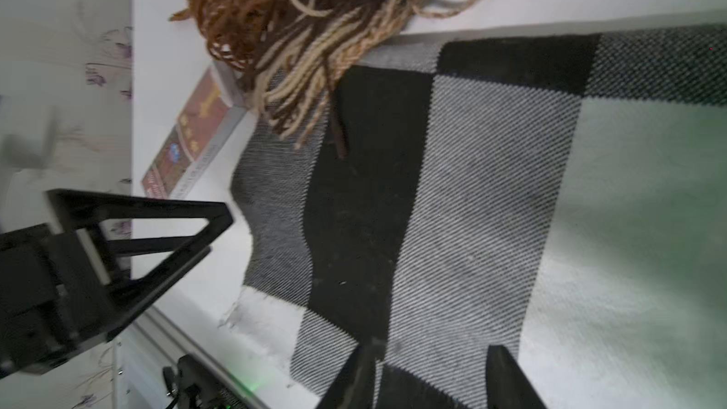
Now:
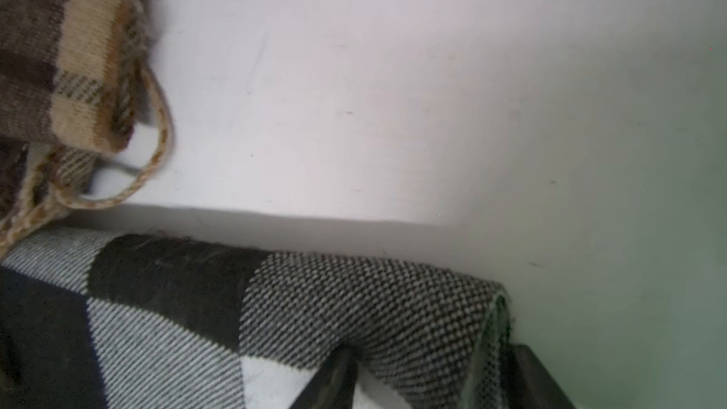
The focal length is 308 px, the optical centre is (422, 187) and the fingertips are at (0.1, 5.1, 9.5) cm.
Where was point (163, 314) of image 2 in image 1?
[500, 81]
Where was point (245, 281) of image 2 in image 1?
[596, 40]
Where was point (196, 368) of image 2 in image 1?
[527, 119]
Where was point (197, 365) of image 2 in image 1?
[529, 116]
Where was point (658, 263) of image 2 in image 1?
out of view
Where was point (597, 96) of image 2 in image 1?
out of view
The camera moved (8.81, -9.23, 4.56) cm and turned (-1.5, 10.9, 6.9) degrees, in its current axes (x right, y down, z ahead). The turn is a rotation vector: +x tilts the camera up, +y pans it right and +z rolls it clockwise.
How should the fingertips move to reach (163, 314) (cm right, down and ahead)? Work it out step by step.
Same point in image 1: (500, 81)
Lens distortion: small
With the camera's turn undone = (500, 81) rotated by (1.5, -10.9, -6.9) degrees = (427, 70)
Disparity in x = 427 - 163 = 264 px
Pixels from centre = 427 - 422 = 5 px
Depth = (focal length * move right - pixels from centre * move ahead) / disparity = (308 * 8.81 - 5 * 4.56) / 264 = (2713.48 - 22.8) / 264 = 2690.68 / 264 = 10.2 cm
Right of the camera: about -8.6 cm
Down from the camera: about 3.9 cm
From the fingertips = (right, down, depth) - fingertips = (-8.6, 3.9, 10.2) - (0.1, 5.1, 9.5) = (-8.7, -1.2, 0.7) cm
Is that point where the fingertips would close? no
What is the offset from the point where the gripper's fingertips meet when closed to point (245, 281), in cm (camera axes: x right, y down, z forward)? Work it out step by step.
Same point in image 1: (596, 40)
Lens distortion: small
With the camera's turn undone = (596, 40) rotated by (1.5, -10.9, -6.9) degrees = (510, 27)
Disparity in x = 510 - 245 = 265 px
Pixels from centre = 510 - 422 = 88 px
Depth = (focal length * move right - pixels from centre * move ahead) / disparity = (308 * 8.81 - 88 * 4.56) / 265 = (2713.48 - 401.28) / 265 = 2312.2 / 265 = 8.7 cm
Right of the camera: about -5.1 cm
Down from the camera: about 2.5 cm
From the fingertips = (right, down, depth) - fingertips = (-5.1, 2.5, 8.7) - (0.1, 5.1, 9.5) = (-5.2, -2.6, -0.8) cm
Is that point where the fingertips would close? no
